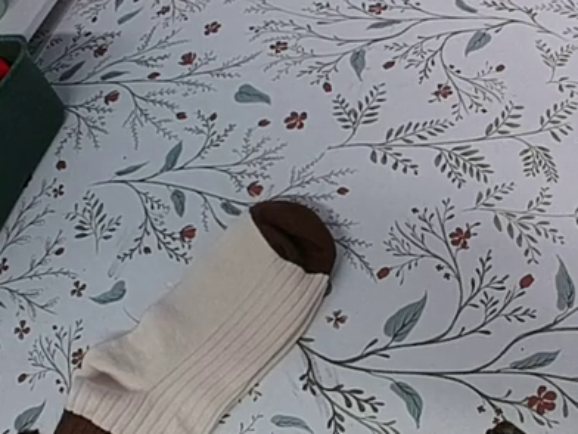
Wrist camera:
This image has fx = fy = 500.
How far from the camera would you say the socks at (205, 349) is?
approx. 28 centimetres
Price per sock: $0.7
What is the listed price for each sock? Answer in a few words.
$0.7 per sock
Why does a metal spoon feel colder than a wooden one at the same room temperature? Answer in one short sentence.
Metal conducts heat away from your hand faster than wood does.
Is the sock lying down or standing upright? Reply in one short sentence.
The sock is lying down.
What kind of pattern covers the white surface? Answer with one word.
Floral
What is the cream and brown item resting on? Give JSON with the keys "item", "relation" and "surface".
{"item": "sock", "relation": "on", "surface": "white patterned surface"}
